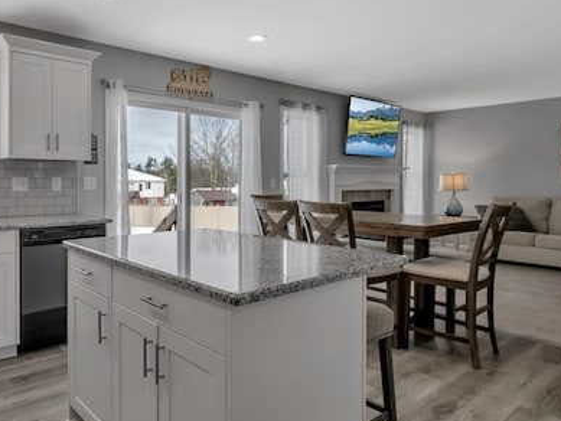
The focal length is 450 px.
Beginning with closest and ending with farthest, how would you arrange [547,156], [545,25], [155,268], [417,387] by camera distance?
[155,268], [417,387], [545,25], [547,156]

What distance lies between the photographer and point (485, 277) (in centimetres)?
335

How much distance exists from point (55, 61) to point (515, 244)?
6.09 metres

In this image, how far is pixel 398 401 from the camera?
259 cm

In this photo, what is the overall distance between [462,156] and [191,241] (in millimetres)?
7031

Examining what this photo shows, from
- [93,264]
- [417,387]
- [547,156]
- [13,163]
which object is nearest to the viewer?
[93,264]

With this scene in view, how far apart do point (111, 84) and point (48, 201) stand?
1.19 m

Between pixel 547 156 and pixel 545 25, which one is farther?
pixel 547 156

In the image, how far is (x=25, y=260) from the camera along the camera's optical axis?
113 inches

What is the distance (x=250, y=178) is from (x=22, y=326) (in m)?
2.90

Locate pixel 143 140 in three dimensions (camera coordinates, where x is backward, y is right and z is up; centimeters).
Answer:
(-425, -134, 68)

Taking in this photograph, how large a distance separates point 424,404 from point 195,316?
175 centimetres

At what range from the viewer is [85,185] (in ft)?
12.3

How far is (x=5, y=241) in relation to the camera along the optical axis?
277 centimetres

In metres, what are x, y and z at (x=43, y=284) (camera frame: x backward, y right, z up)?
(-2.99, -1.66, -0.53)

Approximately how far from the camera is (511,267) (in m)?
6.56

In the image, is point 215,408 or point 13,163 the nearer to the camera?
point 215,408

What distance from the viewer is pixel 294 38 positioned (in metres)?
3.95

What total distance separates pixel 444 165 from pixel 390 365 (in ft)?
22.6

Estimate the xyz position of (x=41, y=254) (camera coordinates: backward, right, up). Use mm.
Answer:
(-2952, -1667, -309)

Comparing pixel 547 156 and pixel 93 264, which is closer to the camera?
pixel 93 264

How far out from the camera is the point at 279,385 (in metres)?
1.34

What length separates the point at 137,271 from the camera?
1.56 meters
